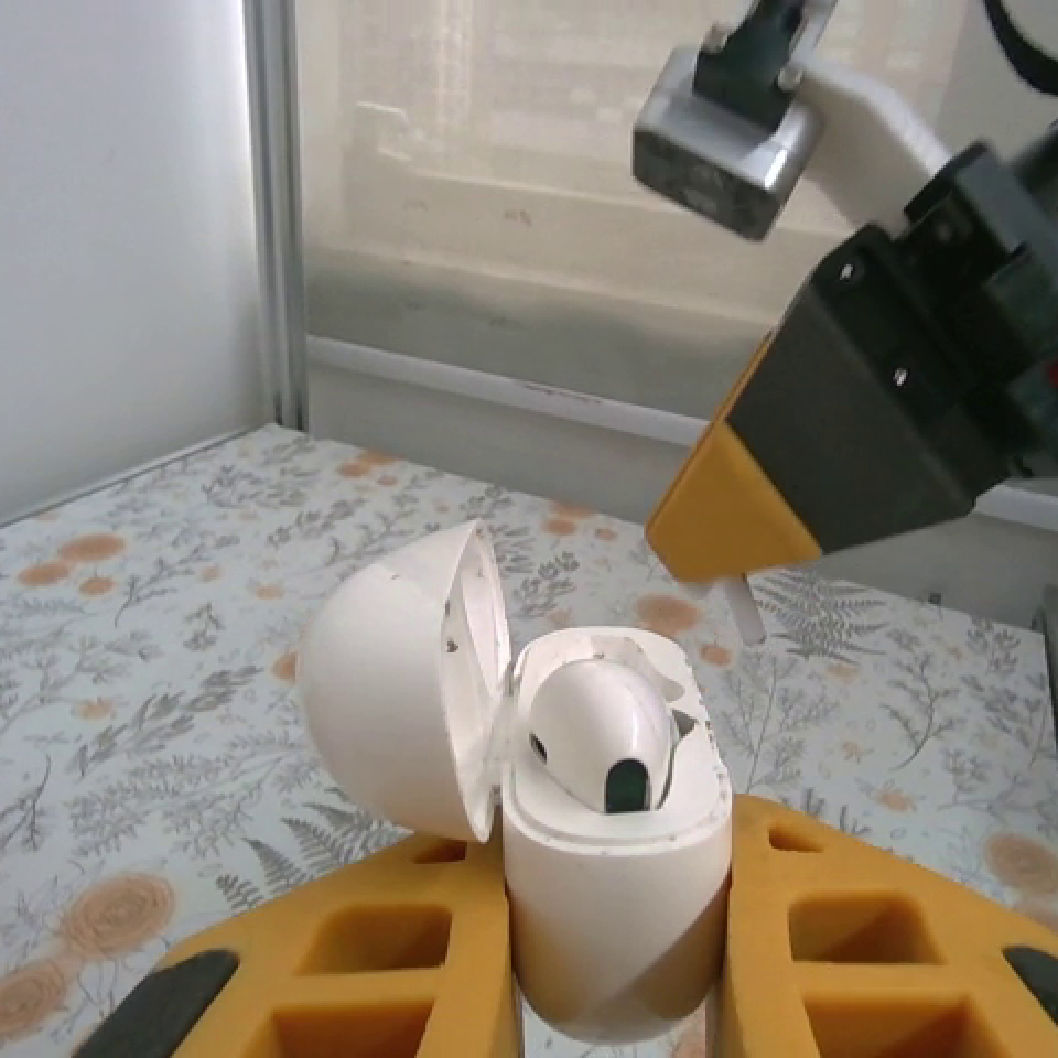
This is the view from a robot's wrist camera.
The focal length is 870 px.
the white earbud @ column 600, row 721 distance from the charging case @ column 415, row 688 (centimeters) ... 1.5
the white earbud @ column 600, row 721 width, estimated (centimeters) ... 1.3
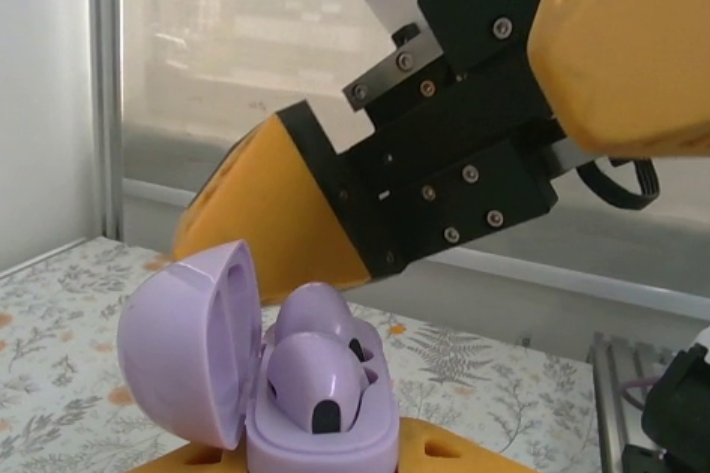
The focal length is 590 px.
the lilac earbud @ column 318, row 380 distance from the lilac charging case @ column 194, row 350 (centimeters) ... 1.6
the lilac earbud @ column 318, row 380 width, estimated (centimeters) ... 1.3
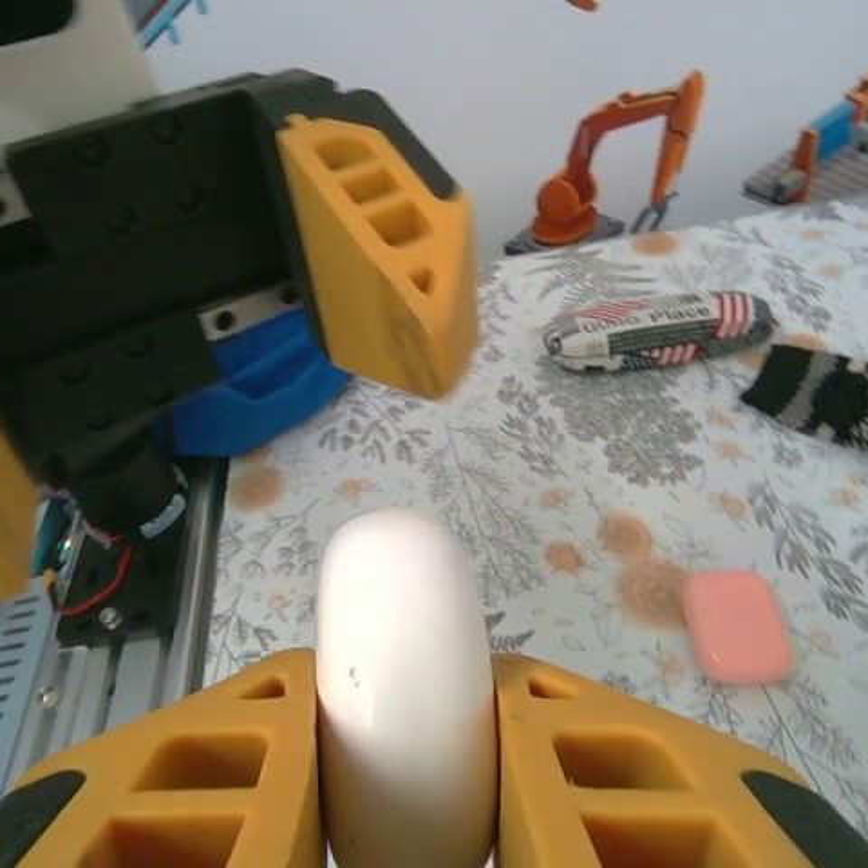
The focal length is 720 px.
the small pink rounded case @ column 740, row 637 width, estimated (centimeters) ... 4.4
